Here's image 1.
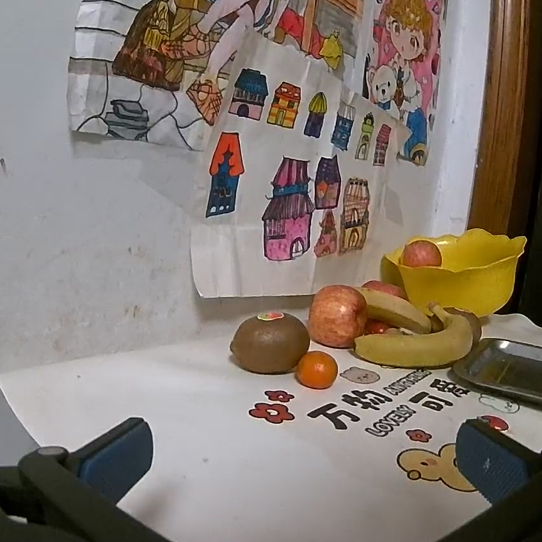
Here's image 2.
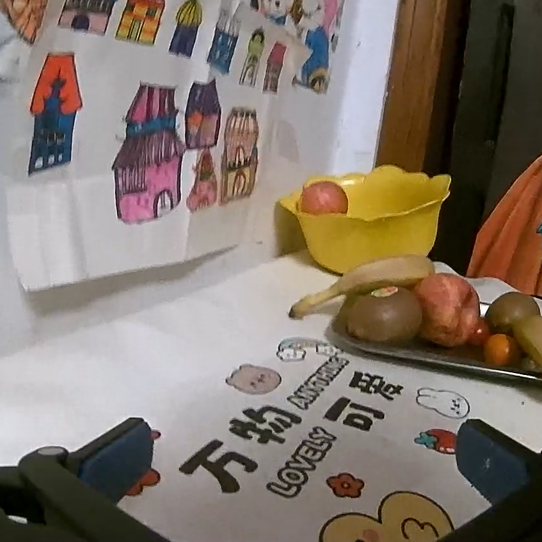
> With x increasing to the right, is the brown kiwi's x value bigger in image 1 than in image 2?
no
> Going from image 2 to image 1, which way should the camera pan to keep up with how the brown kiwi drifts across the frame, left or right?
left
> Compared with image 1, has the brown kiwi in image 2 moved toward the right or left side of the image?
right
